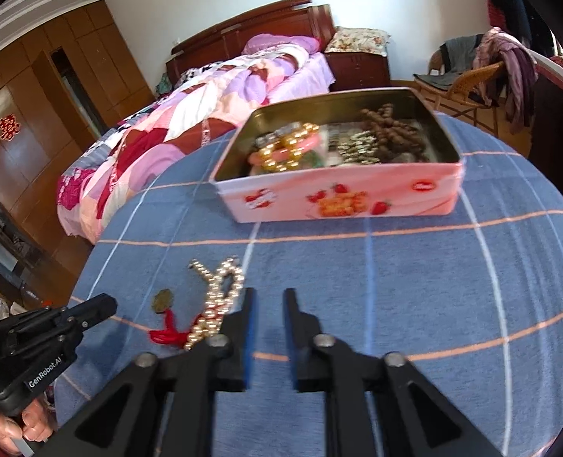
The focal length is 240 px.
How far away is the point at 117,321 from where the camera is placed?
0.540 ft

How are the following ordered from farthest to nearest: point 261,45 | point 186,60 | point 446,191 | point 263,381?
point 186,60 → point 261,45 → point 446,191 → point 263,381

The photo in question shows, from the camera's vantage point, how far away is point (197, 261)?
0.622 ft

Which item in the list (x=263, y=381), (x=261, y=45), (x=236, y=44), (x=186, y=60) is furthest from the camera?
(x=186, y=60)

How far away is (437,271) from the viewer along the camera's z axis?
0.414 ft

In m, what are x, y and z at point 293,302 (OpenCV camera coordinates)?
(0.006, 0.034, 0.105)

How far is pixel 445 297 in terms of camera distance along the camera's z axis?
4.47 inches

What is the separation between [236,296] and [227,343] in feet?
0.27

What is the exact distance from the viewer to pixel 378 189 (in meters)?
0.15

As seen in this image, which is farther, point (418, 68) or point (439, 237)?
point (418, 68)

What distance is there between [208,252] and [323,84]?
1.72 metres

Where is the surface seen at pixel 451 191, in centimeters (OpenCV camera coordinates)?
(12.0, -2.7, 13.3)

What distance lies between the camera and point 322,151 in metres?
0.23

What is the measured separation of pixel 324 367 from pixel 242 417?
76mm

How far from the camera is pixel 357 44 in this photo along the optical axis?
1374 millimetres

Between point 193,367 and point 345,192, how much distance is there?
139 millimetres

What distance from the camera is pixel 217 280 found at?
166 mm

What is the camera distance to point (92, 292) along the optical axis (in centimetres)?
19.4

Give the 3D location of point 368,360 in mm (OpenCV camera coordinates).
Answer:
(31, 46, 69)

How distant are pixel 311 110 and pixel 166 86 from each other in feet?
10.04

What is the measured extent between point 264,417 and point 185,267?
0.454 ft

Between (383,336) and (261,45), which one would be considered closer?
(383,336)
